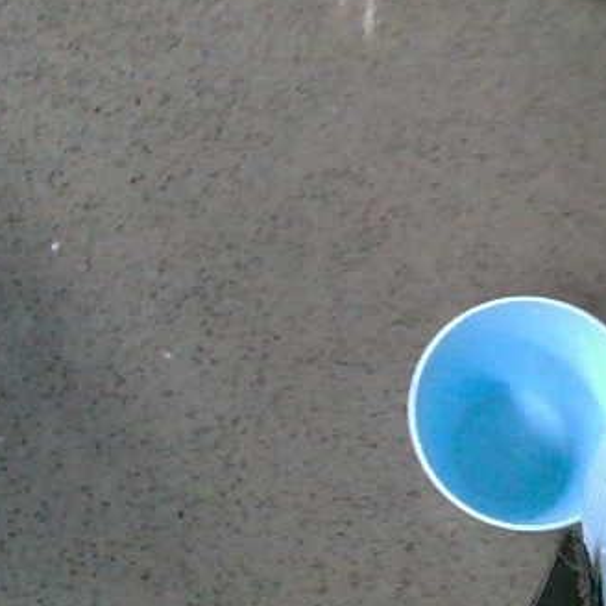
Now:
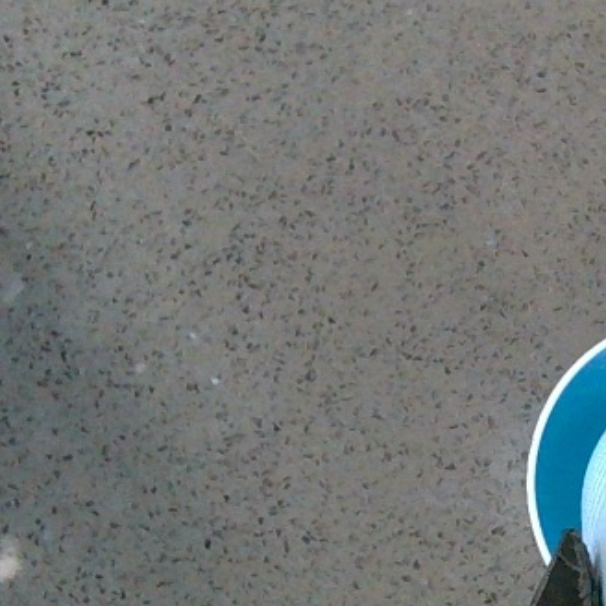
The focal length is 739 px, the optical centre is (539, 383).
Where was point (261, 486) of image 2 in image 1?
[223, 467]
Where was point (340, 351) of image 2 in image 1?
[284, 361]
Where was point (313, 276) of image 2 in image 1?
[261, 305]
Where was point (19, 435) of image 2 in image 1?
[29, 436]
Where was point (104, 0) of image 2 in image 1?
[96, 110]
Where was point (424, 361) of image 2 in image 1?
[350, 365]
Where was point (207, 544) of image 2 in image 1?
[180, 514]
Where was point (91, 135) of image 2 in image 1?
[86, 208]
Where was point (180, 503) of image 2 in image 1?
[157, 483]
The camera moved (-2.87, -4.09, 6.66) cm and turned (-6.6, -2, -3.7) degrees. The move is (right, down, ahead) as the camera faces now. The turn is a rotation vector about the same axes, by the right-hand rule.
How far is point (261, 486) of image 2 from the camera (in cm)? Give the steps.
In image 1: (223, 467)
Lens distortion: small
Corrected for the turn = (223, 467) rotated by (6.6, 2, 3.7) degrees = (253, 362)
Disparity in y = 362 - 486 = -124 px
Pixels from centre = 362 - 383 = -21 px
Depth = (focal length * move down - pixels from centre * move ahead) / disparity = (739 * (-4.09) - (-21) * 6.66) / (-124) = (-3022.51 - (-139.86)) / (-124) = -2882.65 / (-124) = 23.2 cm
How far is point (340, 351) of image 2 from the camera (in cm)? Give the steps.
In image 1: (284, 361)
Lens distortion: small
Corrected for the turn = (284, 361) rotated by (6.6, 2, 3.7) degrees = (315, 260)
Disparity in y = 260 - 351 = -91 px
Pixels from centre = 260 - 383 = -123 px
Depth = (focal length * move down - pixels from centre * move ahead) / disparity = (739 * (-4.09) - (-123) * 6.66) / (-91) = (-3022.51 - (-819.18)) / (-91) = -2203.33 / (-91) = 24.2 cm
